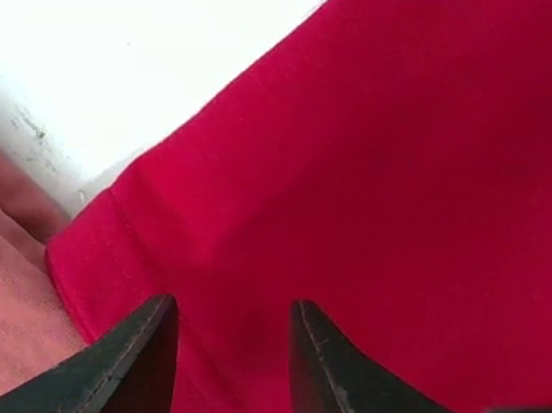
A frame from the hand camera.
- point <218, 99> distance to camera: 17.2 centimeters
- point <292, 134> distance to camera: 16.9 centimeters
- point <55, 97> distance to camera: 18.7 centimeters
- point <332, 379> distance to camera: 9.4 centimeters
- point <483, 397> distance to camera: 17.5 centimeters
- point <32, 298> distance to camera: 16.5 centimeters
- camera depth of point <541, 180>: 15.7 centimeters
